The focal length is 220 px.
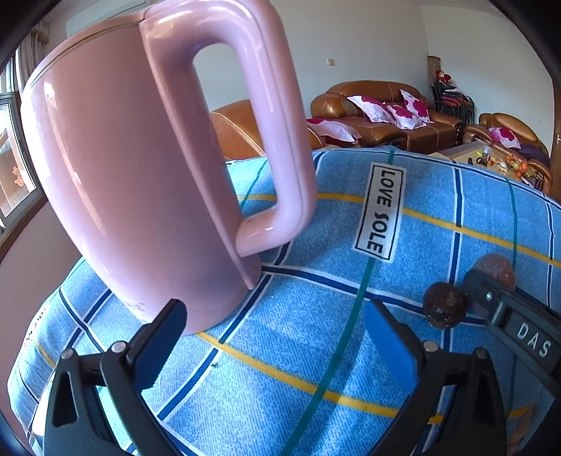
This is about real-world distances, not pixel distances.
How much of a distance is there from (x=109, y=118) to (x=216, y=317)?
14.9 centimetres

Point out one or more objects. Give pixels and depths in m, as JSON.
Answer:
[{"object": "small fruit", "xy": [444, 306], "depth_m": 0.103}, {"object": "pink jug", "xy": [133, 168], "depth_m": 0.082}]

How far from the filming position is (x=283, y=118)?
0.279 feet

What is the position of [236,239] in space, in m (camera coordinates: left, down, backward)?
(0.025, -0.001, -0.145)

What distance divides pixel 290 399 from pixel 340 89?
8.285 ft

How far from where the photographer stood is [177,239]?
0.373ft

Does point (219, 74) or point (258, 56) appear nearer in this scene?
point (258, 56)

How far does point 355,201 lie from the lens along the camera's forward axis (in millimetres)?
183

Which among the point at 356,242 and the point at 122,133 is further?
the point at 356,242

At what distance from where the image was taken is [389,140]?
1.441 meters

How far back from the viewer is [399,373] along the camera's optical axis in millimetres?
62

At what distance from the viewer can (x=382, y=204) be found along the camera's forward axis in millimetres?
173

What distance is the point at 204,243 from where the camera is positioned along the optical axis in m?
0.128

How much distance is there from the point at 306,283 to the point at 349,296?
0.035 m

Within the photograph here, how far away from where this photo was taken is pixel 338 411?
92 mm

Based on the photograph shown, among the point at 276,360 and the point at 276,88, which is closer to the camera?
the point at 276,88

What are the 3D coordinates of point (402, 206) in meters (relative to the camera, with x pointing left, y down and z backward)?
(-0.114, -0.030, -0.166)

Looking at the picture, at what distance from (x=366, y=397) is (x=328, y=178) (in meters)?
0.192
